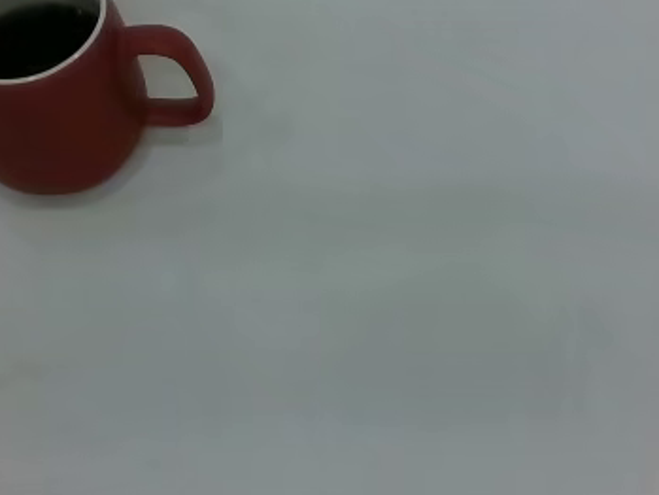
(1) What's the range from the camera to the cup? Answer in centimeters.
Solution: 51.5 centimetres
